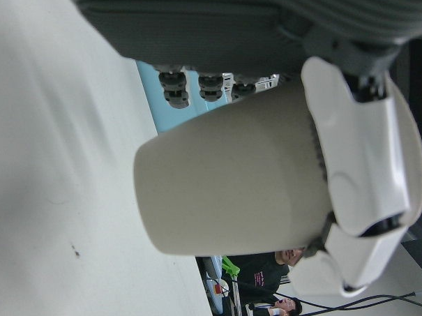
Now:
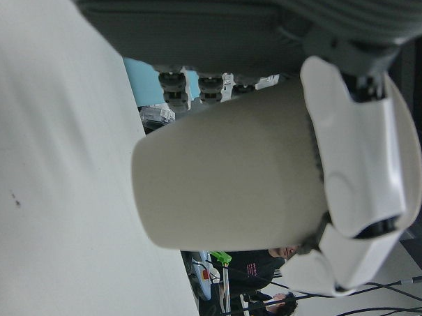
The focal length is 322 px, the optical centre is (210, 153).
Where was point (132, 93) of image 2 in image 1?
[154, 120]
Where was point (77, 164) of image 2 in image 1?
[118, 203]
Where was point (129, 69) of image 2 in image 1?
[151, 97]
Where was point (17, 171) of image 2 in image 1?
[74, 222]
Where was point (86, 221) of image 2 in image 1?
[128, 258]
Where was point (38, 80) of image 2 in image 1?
[85, 127]
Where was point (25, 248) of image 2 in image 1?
[85, 297]
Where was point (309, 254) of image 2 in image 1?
on the gripper
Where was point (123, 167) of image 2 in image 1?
hidden
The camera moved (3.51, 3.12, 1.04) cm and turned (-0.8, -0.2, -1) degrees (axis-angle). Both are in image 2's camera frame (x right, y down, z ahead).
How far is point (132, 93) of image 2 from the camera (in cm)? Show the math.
Same point in image 1: (154, 120)
Lens distortion: small
Without the rotation = (154, 120) rotated by (0.8, 0.2, 1) degrees = (156, 115)
Parallax in x = 156 - 132 = 24 px
Pixels from centre = 156 - 210 = -54 px
Depth = (focal length * move right - pixels from centre * move ahead) / parallax = (322 * 3.51 - (-54) * 1.04) / 24 = (1130.22 - (-56.16)) / 24 = 1186.38 / 24 = 49.4 cm
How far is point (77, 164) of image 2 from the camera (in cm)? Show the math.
Same point in image 1: (118, 203)
Lens distortion: small
Without the rotation = (118, 203) rotated by (0.8, 0.2, 1) degrees = (119, 197)
Parallax in x = 119 - 77 = 42 px
Pixels from centre = 119 - 210 = -91 px
Depth = (focal length * move right - pixels from centre * move ahead) / parallax = (322 * 3.51 - (-91) * 1.04) / 42 = (1130.22 - (-94.64)) / 42 = 1224.86 / 42 = 29.2 cm
